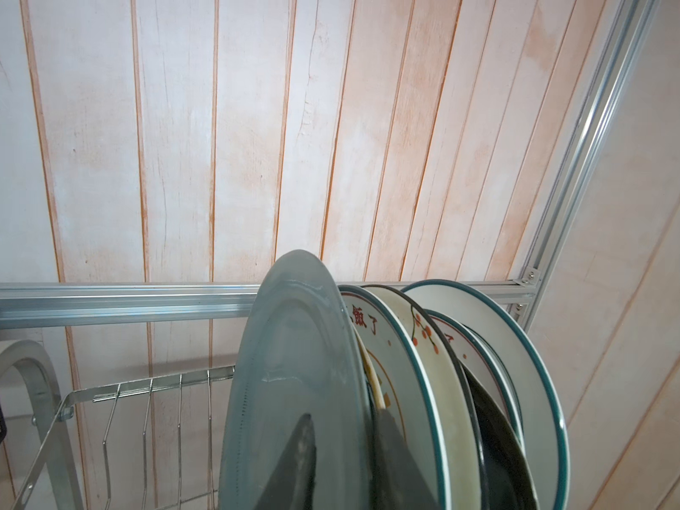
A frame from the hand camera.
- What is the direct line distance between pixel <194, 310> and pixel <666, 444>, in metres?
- Estimated: 0.657 metres.
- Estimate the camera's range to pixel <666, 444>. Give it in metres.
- About 0.390 metres from the camera.
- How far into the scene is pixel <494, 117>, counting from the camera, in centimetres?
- About 42.7 centimetres.
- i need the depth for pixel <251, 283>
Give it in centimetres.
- It's roughly 35.8 centimetres from the lens.
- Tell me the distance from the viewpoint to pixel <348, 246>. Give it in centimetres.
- It's roughly 40.9 centimetres from the lens.
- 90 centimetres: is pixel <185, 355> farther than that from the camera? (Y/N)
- N
